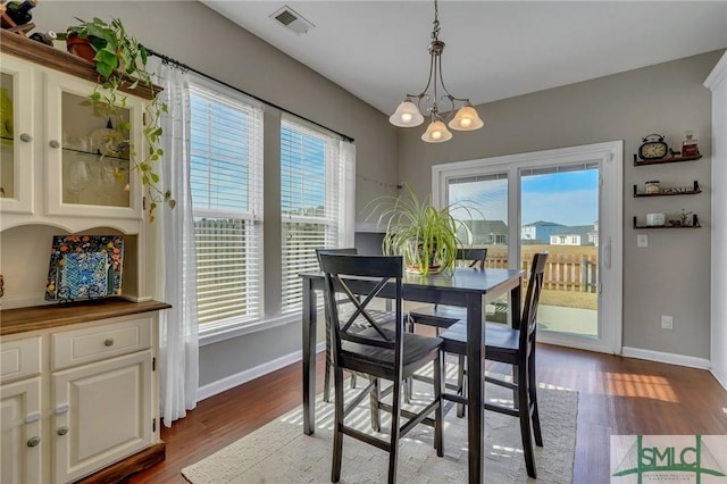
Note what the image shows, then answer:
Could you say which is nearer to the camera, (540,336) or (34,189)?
(34,189)

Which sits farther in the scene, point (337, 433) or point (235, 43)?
point (235, 43)

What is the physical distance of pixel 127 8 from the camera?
1.99 meters

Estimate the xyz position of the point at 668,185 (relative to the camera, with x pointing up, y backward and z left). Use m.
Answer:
(0.51, -3.09, -2.76)

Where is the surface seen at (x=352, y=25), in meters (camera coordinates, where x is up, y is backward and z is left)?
(1.64, -2.60, 0.08)

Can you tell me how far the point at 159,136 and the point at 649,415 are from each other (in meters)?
3.52

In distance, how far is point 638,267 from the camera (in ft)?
10.7

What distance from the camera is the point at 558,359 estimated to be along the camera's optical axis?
3227mm

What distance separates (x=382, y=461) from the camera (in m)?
1.73

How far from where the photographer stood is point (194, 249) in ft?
7.42

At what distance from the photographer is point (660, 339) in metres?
3.16

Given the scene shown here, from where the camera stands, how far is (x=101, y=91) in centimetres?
161

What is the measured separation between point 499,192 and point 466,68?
1.47 metres

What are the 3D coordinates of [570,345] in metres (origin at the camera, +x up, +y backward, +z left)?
(-1.09, -3.59, -2.18)

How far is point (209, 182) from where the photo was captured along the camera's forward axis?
97.3 inches

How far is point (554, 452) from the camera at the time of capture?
1.79 meters

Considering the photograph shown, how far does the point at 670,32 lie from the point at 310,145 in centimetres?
308

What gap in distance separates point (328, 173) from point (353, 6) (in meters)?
1.53

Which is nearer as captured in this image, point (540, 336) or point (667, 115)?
point (667, 115)

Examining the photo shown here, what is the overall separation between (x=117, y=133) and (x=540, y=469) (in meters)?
2.67

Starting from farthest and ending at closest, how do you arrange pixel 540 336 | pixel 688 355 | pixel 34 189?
pixel 540 336 → pixel 688 355 → pixel 34 189

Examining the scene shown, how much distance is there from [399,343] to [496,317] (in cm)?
304

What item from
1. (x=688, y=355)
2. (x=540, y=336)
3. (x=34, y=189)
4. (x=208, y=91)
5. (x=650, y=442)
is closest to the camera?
(x=34, y=189)
